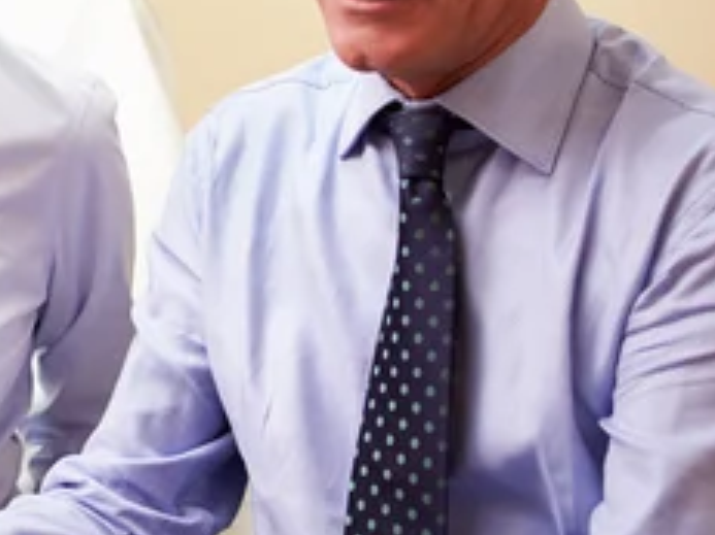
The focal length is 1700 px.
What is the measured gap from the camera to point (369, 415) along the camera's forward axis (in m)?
1.17

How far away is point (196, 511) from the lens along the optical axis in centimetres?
133

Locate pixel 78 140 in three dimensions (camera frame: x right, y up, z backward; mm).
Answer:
(-251, 114, -1523)

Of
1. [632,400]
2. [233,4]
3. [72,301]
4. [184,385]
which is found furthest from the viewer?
[233,4]

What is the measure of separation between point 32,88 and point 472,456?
23.8 inches

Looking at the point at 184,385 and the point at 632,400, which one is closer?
the point at 632,400

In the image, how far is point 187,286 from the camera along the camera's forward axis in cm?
132

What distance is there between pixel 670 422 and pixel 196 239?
42 cm

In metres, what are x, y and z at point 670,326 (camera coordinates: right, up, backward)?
(0.19, -0.04, -1.09)

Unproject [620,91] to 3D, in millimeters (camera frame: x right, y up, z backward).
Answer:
(180, 122, -1200)

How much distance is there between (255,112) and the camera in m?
1.33

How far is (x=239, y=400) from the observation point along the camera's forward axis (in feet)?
4.08

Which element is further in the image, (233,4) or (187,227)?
(233,4)

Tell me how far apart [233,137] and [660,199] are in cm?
36

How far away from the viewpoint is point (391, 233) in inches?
48.3

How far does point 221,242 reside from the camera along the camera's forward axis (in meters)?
1.29

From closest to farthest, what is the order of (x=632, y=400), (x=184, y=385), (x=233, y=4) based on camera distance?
(x=632, y=400) → (x=184, y=385) → (x=233, y=4)

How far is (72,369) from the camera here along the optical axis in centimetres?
157

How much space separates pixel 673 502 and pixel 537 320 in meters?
0.16

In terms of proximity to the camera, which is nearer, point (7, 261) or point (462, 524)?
point (462, 524)

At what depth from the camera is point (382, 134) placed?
125 cm

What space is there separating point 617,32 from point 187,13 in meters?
2.42

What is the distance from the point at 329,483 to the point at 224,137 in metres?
0.29
